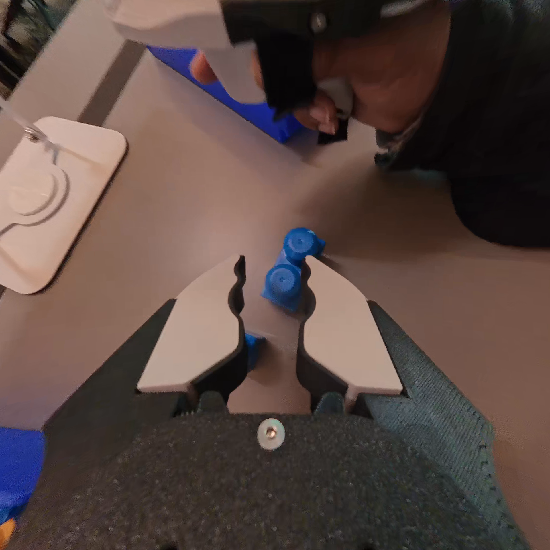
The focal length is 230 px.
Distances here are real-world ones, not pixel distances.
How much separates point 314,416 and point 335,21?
13.2cm

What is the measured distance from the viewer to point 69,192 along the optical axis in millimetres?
287

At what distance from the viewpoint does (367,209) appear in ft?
0.760

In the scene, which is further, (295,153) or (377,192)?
(295,153)

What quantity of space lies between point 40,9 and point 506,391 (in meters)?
2.752

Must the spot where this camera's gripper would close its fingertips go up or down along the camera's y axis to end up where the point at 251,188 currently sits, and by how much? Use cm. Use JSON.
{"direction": "up", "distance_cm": 8.6}

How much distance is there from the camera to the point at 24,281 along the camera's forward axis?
0.263m

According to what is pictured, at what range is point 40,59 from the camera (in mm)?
368

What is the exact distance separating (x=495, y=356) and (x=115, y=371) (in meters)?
0.255

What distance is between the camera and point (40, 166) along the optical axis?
11.78 inches

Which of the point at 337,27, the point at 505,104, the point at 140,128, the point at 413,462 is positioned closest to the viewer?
the point at 413,462

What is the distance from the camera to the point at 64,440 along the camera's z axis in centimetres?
5.1

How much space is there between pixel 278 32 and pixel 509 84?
0.128 meters

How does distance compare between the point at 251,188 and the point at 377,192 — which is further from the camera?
the point at 251,188

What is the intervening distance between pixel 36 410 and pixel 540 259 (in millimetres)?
487

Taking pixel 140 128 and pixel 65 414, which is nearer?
pixel 65 414

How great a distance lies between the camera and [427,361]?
69 mm

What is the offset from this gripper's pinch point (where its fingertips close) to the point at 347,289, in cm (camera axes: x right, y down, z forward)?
(3.3, 1.5, -4.4)

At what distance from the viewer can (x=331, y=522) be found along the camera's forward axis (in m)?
0.038

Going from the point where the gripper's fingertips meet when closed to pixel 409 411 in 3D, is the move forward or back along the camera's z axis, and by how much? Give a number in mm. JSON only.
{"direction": "back", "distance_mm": 86}

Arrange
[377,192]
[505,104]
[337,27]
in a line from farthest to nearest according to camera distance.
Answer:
1. [377,192]
2. [505,104]
3. [337,27]

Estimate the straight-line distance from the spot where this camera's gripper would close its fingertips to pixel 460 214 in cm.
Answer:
19.2

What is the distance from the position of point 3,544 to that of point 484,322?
0.398m

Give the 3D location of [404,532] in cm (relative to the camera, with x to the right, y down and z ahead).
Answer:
(2.1, 4.2, 3.8)

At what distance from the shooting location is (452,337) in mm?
193

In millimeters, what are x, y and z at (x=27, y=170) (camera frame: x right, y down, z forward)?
(-324, -136, 302)

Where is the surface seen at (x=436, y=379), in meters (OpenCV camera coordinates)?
(0.045, 0.029, 0.065)
